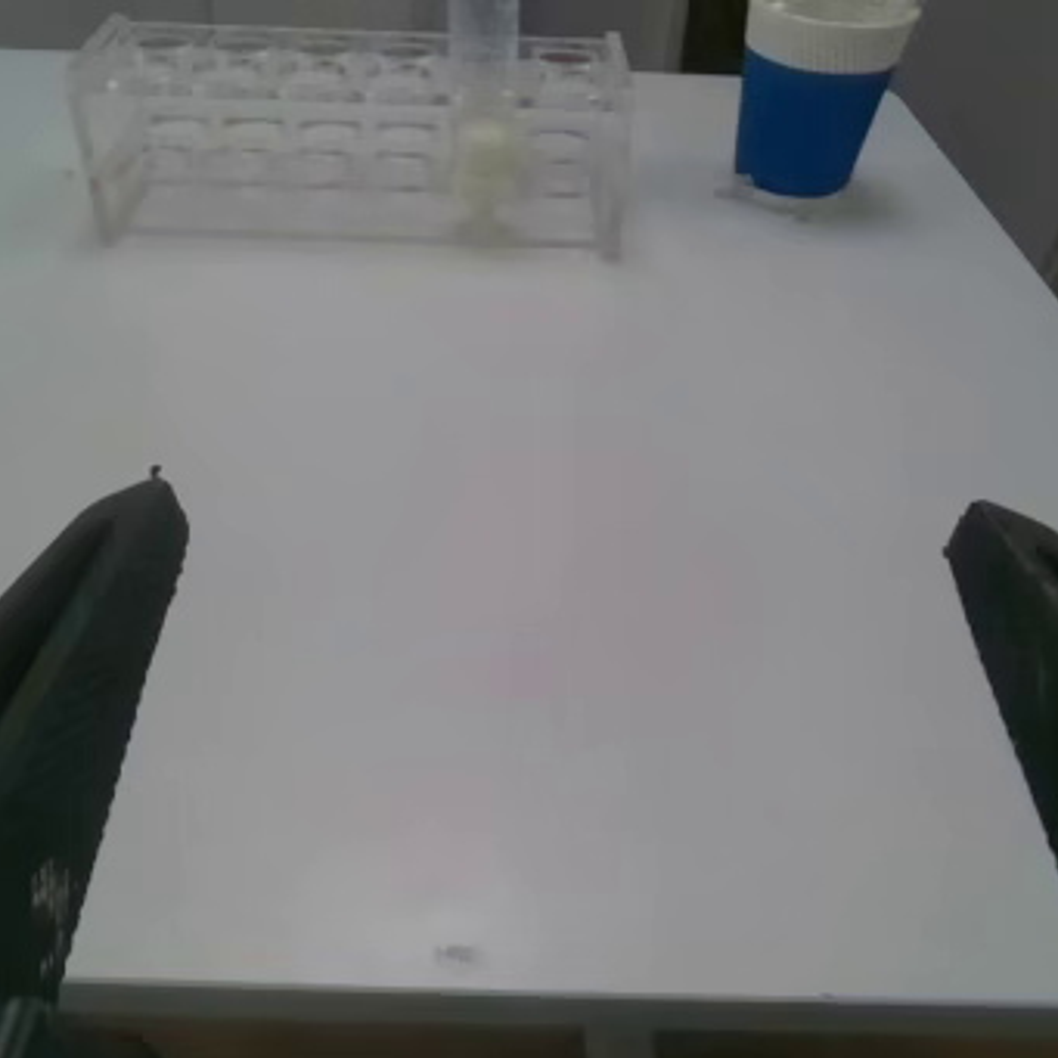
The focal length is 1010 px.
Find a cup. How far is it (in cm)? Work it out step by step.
Pixel: (823, 44)
Endpoints: (741, 90), (880, 101)
Apparent size = sqrt((880 - 741)**2 + (101 - 90)**2) = 139 px
True size ~ 6.4 cm
Distance = focal length * true size / apparent size = 1010 * 6.4 / 139 = 46.5 cm
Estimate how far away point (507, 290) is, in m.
0.439
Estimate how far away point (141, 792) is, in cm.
25.7
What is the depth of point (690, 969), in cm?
22.8
